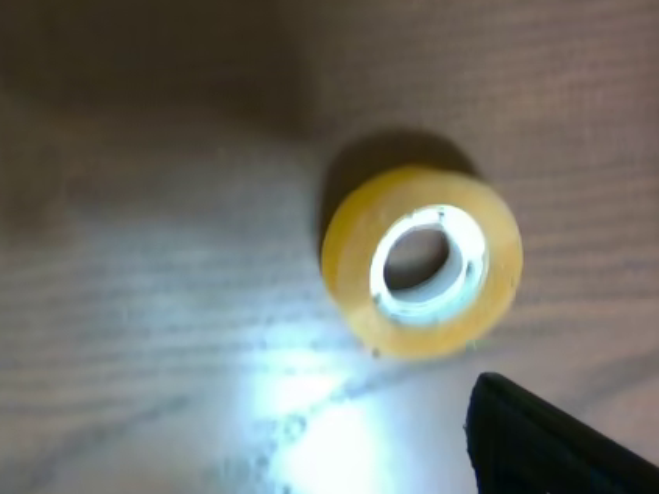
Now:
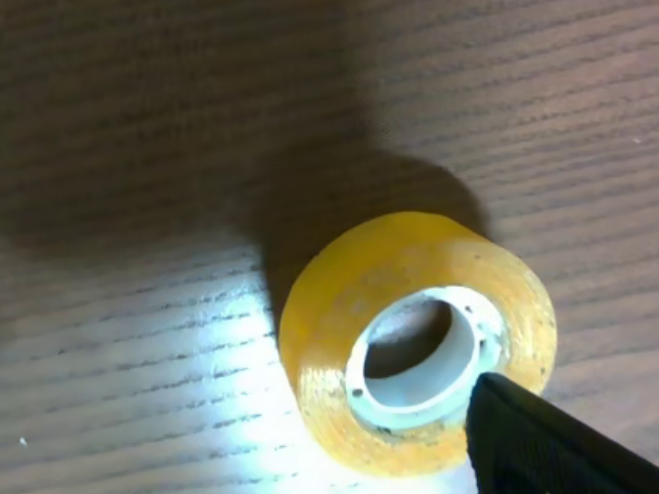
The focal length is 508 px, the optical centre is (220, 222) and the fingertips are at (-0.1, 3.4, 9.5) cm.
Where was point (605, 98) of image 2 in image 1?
[567, 99]
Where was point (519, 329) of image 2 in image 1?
[495, 248]
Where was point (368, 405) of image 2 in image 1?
[385, 295]
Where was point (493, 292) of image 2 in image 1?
[478, 215]
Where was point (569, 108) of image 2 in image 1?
[541, 104]
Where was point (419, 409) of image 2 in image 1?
[423, 304]
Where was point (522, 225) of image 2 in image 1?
[503, 187]
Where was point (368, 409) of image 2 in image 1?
[385, 297]
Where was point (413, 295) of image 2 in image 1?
[421, 212]
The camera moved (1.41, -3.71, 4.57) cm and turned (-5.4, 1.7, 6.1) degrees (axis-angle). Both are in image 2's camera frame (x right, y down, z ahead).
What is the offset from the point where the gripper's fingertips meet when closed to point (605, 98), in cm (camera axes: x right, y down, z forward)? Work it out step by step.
Same point in image 1: (567, 99)
Lens distortion: small
Corrected for the turn = (567, 99) rotated by (5.4, -1.7, -6.1) degrees = (538, 14)
Disparity in y = 14 - 98 = -84 px
Pixels from centre = 14 - 222 = -208 px
Depth = (focal length × move down - pixels from centre × move ahead) / disparity = (508 × (-3.71) - (-208) × 4.57) / (-84) = (-1884.68 - (-950.56)) / (-84) = -934.12 / (-84) = 11.1 cm
Right of the camera = (x - centre x) × depth / focal length = (605 - 220) × 11.1 / 508 = 8.4 cm
Down from the camera = (y - centre y) × depth / focal length = (98 - 222) × 11.1 / 508 = -2.7 cm
Offset = (right, down, depth) - fingertips = (8.4, -2.7, 11.1) - (-0.1, 3.4, 9.5) = (8.5, -6.1, 1.6) cm
Between the fingers? no
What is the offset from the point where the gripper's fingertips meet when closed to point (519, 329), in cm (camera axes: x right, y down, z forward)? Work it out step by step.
Same point in image 1: (495, 248)
Lens distortion: small
Corrected for the turn = (495, 248) rotated by (5.4, -1.7, -6.1) degrees = (475, 172)
Disparity in y = 172 - 329 = -157 px
Pixels from centre = 172 - 222 = -50 px
Depth = (focal length × move down - pixels from centre × move ahead) / disparity = (508 × (-3.71) - (-50) × 4.57) / (-157) = (-1884.68 - (-228.5)) / (-157) = -1656.18 / (-157) = 10.5 cm
Right of the camera = (x - centre x) × depth / focal length = (519 - 220) × 10.5 / 508 = 6.2 cm
Down from the camera = (y - centre y) × depth / focal length = (329 - 222) × 10.5 / 508 = 2.2 cm
Offset = (right, down, depth) - fingertips = (6.2, 2.2, 10.5) - (-0.1, 3.4, 9.5) = (6.3, -1.2, 1.0) cm
Between the fingers? no
